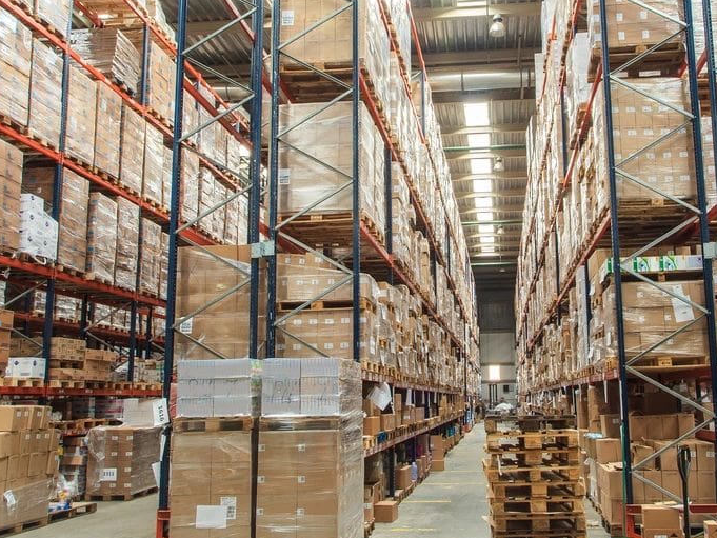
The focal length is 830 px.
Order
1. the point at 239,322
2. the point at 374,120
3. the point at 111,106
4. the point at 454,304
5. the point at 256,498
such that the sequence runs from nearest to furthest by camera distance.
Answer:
the point at 256,498 → the point at 239,322 → the point at 374,120 → the point at 111,106 → the point at 454,304

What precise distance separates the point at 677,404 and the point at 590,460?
1.32 m

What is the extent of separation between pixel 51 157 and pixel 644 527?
27.4ft

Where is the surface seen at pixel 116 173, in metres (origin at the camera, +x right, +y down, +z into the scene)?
(-3.40, -1.39, 12.38)

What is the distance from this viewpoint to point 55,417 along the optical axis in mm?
11284

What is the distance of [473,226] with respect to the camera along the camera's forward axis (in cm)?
3831

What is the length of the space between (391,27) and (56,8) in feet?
14.0

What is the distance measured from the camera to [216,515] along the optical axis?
664cm

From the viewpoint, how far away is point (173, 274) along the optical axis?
814cm

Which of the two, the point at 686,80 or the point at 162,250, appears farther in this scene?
the point at 162,250

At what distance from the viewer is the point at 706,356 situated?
7116mm

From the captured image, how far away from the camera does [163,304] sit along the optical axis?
47.7ft

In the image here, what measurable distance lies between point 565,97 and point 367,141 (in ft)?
13.1

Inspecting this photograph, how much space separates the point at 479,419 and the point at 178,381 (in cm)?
3866

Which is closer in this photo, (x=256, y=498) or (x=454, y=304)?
(x=256, y=498)

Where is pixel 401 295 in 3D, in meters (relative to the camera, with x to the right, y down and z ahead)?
(0.61, 0.35, 11.52)

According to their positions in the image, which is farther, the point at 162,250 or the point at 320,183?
the point at 162,250

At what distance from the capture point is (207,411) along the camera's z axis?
682 cm

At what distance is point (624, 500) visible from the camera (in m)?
6.98

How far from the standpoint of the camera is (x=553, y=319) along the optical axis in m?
17.1

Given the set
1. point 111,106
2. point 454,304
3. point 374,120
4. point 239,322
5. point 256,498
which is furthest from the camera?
point 454,304

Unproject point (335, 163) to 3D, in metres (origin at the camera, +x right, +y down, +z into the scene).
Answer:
(-0.22, -1.07, 8.45)

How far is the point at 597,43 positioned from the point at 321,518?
526cm
